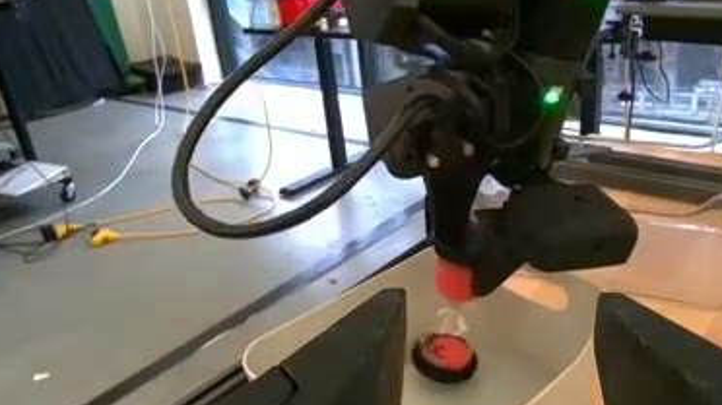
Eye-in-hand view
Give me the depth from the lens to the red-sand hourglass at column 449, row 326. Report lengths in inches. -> 17.9 inches
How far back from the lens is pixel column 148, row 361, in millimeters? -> 2000 millimeters
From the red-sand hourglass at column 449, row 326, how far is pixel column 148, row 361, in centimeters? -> 174.4 centimeters
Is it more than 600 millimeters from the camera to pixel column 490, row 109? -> no
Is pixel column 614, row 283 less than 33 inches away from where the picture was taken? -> yes
